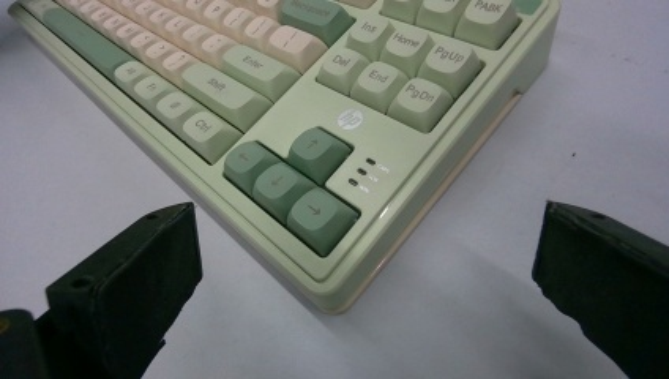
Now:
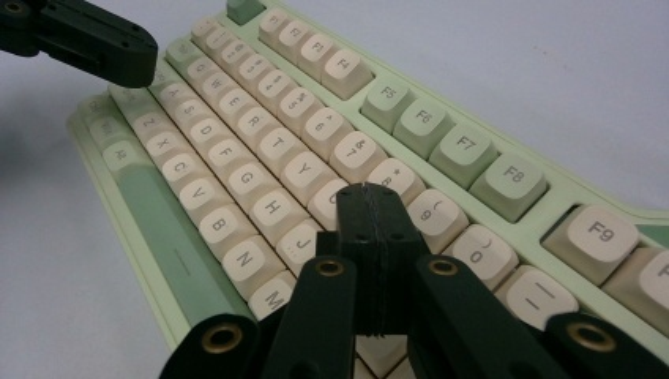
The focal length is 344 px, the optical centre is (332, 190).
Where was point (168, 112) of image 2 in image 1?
out of view
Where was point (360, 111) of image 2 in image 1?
out of view
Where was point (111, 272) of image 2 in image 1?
[47, 80]
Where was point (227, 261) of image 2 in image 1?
[105, 25]
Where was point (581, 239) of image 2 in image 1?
out of view
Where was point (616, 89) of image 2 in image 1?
out of view
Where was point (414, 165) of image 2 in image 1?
out of view
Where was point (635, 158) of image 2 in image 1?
out of view
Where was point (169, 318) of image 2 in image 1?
[73, 56]
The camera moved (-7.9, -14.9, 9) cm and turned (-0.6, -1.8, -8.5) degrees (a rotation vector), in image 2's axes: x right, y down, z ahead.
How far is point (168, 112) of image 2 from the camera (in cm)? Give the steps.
In image 1: out of view, so can't triangulate
Estimated depth: about 17.6 cm
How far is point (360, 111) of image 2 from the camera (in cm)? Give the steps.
In image 1: out of view, so can't triangulate
Estimated depth: about 15.4 cm
